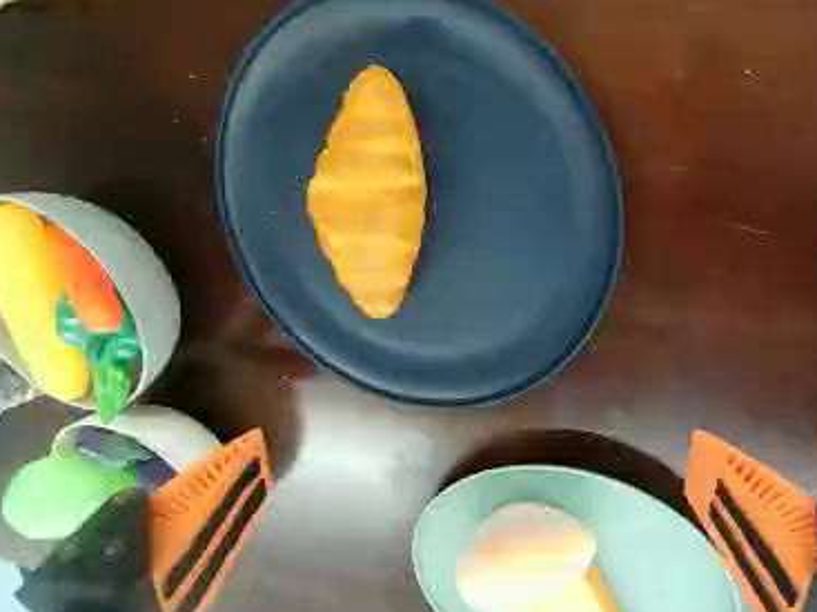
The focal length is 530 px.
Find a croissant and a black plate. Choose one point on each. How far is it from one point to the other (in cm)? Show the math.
Croissant: pixel (370, 190), depth: about 28.2 cm
Black plate: pixel (524, 230), depth: about 30.7 cm
Offset across the image: about 8.5 cm
Depth offset = 30.7 - 28.2 = 2.5 cm
Total distance = sqrt(offset across the image^2 + depth offset^2) = sqrt(8.5^2 + 2.5^2) = 8.9 cm
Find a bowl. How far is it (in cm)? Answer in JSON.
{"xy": [150, 277], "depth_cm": 36.5}
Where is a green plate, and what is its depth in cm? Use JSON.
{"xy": [691, 593], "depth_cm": 38.9}
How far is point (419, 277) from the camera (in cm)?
34.0
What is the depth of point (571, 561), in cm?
36.0
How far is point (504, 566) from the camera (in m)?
0.36
